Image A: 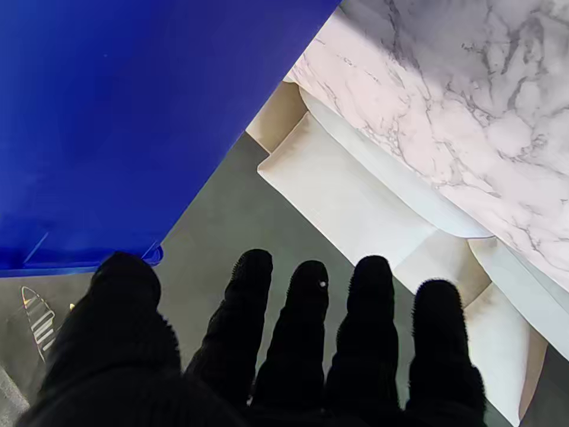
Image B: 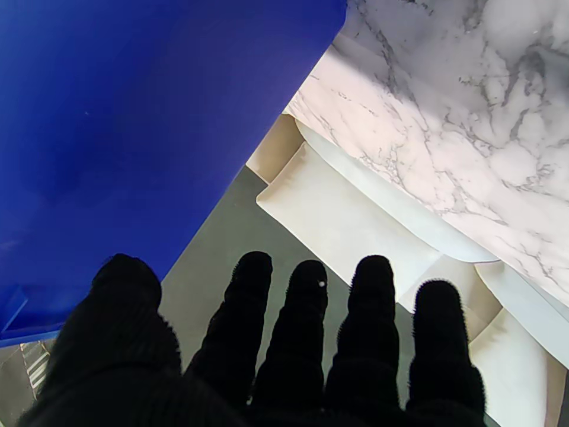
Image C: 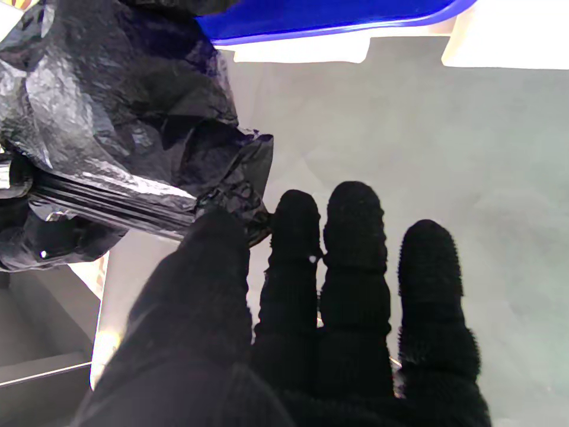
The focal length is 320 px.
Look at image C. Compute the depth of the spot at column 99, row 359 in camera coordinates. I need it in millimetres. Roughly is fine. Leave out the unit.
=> 1017
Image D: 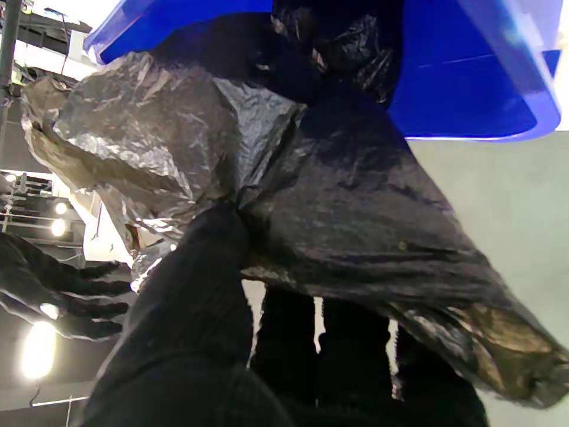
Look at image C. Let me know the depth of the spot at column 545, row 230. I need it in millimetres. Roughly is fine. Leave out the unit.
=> 396
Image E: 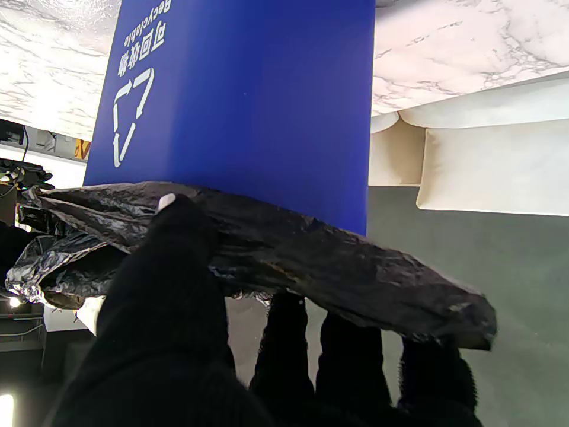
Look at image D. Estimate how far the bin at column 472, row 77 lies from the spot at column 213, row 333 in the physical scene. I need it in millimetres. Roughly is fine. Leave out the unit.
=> 221
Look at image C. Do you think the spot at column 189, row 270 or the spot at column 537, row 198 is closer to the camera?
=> spot at column 189, row 270
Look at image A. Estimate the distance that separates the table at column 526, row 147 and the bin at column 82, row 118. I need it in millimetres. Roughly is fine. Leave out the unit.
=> 279
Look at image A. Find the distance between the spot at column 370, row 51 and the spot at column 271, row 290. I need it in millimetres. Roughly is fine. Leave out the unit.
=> 417
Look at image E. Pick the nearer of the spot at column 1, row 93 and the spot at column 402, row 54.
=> spot at column 402, row 54
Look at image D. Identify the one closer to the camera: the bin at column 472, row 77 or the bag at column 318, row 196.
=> bag
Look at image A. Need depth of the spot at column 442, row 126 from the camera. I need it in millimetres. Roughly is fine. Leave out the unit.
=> 298
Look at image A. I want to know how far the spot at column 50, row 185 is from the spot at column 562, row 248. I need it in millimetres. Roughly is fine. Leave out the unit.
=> 408
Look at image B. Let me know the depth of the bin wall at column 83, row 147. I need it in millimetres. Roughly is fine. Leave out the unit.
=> 110
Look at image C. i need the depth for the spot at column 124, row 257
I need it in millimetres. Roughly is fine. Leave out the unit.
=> 957
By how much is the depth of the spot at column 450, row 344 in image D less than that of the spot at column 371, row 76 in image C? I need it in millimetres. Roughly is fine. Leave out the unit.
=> 466
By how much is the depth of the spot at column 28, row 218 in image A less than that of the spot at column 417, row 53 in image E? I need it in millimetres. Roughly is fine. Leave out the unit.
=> 238
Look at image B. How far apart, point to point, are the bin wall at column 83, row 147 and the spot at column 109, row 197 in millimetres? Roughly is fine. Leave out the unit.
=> 26
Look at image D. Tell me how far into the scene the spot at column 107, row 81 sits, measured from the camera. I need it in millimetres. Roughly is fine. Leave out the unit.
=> 129
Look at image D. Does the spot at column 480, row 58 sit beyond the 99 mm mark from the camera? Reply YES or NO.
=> YES.
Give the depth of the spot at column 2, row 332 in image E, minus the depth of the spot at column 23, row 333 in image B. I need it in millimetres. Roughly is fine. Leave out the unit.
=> 4653
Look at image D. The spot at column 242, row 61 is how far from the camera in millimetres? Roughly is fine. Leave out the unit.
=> 114
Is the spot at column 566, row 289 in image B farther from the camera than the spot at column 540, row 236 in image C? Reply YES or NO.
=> NO.
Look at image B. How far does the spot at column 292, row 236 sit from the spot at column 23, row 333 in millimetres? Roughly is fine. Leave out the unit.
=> 478
